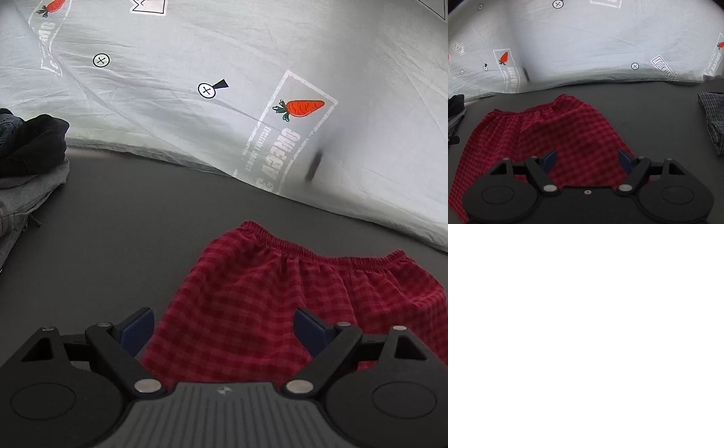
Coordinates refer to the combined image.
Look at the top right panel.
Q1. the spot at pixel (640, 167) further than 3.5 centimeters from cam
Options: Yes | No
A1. Yes

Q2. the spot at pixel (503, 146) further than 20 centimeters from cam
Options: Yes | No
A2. Yes

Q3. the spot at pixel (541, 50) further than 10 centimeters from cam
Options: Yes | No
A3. Yes

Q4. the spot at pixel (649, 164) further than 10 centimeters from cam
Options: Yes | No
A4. No

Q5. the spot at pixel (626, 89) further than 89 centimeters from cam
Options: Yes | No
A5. No

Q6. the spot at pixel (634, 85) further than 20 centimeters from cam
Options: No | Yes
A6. Yes

